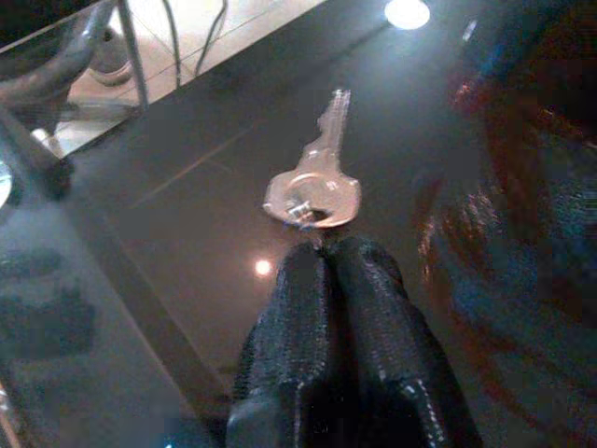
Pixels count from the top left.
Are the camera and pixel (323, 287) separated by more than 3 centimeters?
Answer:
yes
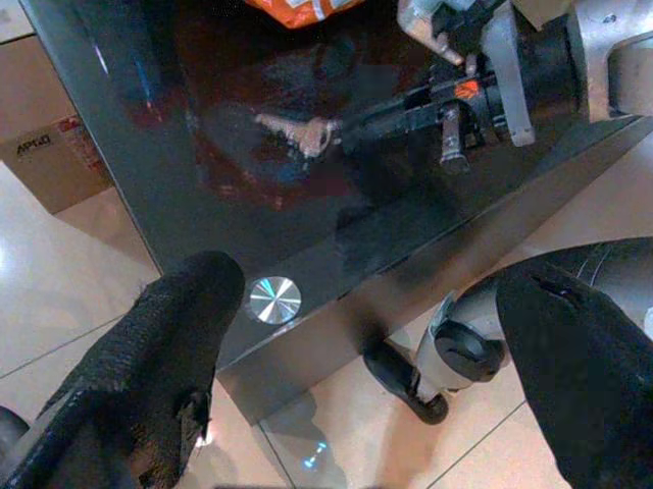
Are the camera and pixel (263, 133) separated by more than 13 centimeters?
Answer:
yes
